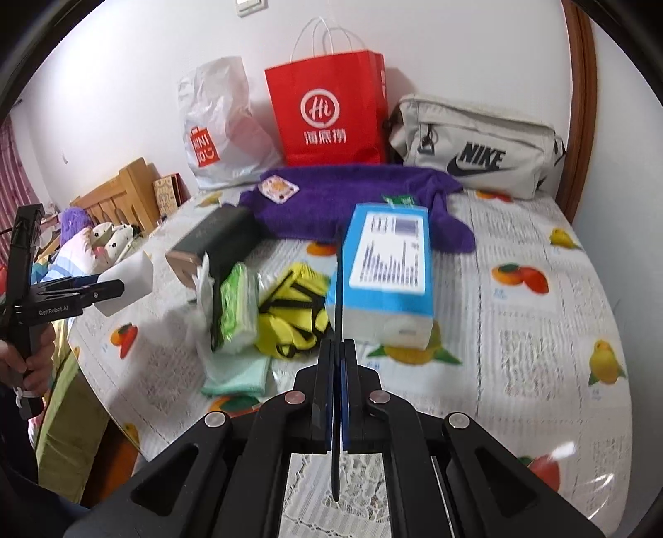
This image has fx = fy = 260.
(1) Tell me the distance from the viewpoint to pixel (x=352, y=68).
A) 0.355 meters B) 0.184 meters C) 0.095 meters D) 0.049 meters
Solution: A)
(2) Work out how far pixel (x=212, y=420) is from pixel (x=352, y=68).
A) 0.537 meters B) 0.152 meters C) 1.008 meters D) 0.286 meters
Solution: A)
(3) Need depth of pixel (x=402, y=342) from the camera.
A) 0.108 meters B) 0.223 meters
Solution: B)
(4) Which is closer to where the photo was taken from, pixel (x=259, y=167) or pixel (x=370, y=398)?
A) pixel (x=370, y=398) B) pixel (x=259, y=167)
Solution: A)
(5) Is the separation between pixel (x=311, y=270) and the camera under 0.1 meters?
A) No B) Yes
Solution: A)
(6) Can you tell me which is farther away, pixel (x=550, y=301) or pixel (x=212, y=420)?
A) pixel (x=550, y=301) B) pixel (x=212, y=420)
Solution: A)
